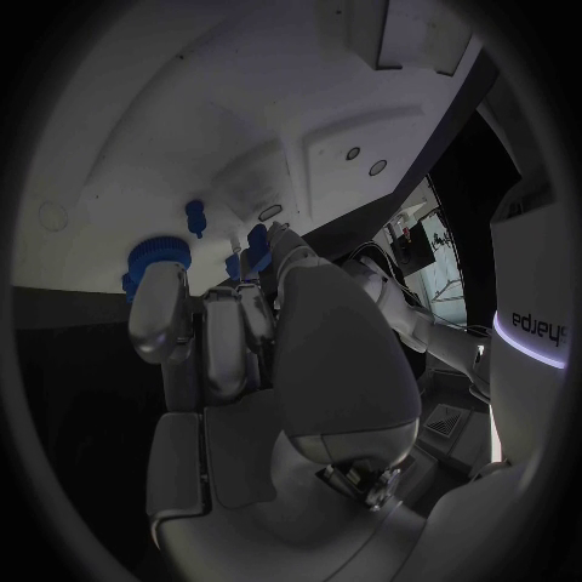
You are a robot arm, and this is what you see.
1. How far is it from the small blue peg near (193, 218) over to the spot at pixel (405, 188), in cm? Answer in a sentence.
The 3D distance between the small blue peg near (193, 218) and the spot at pixel (405, 188) comes to 34.4 centimetres.
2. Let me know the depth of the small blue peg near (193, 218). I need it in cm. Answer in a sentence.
In this image, the depth of the small blue peg near (193, 218) is roughly 10.1 centimetres.
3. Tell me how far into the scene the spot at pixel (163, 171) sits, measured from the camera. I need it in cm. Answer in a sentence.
Relative to the camera, the spot at pixel (163, 171) sits at a depth of 6.7 centimetres.
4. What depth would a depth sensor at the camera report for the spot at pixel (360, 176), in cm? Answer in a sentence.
From the viewpoint of this photo, the spot at pixel (360, 176) is 14.6 centimetres away.
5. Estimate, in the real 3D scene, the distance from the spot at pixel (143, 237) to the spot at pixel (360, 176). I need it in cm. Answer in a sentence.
The spot at pixel (143, 237) and the spot at pixel (360, 176) are 20.5 centimetres apart.
